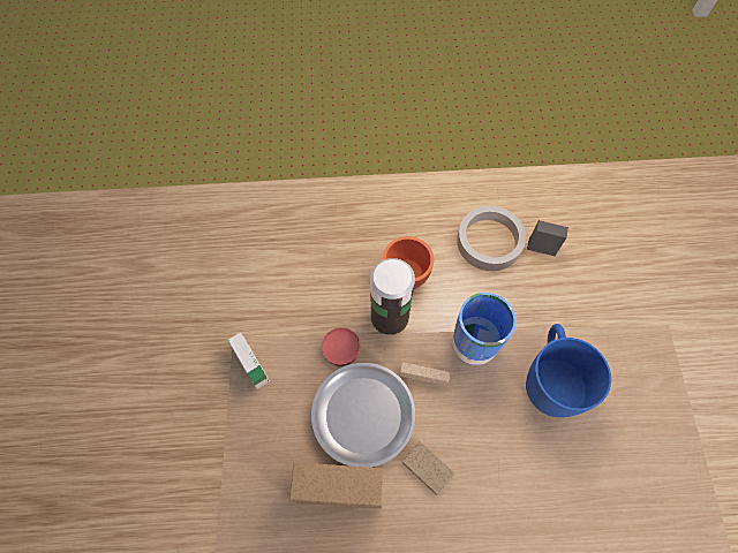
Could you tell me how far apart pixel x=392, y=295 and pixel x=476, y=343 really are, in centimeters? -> 11.8
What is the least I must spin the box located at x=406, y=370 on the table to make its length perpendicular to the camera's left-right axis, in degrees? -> 77
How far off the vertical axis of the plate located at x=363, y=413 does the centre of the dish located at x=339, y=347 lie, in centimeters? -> 9.6
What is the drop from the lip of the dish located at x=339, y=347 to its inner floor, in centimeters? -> 0.8
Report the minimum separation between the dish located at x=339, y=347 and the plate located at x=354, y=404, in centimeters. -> 0.5
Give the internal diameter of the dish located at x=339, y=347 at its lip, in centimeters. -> 5.0
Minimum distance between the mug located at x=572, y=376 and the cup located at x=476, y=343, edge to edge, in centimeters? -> 3.9
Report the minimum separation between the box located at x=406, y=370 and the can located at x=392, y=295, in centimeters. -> 4.5
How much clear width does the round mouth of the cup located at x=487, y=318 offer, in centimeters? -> 6.2
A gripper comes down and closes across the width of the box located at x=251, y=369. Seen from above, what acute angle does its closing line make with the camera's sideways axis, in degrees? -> 32
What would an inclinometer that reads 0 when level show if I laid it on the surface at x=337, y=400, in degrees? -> 1
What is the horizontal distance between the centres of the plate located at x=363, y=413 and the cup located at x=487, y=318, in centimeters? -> 17.9
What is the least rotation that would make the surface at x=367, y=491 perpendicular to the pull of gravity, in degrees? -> 0
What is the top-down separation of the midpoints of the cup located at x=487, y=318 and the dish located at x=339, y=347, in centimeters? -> 18.2
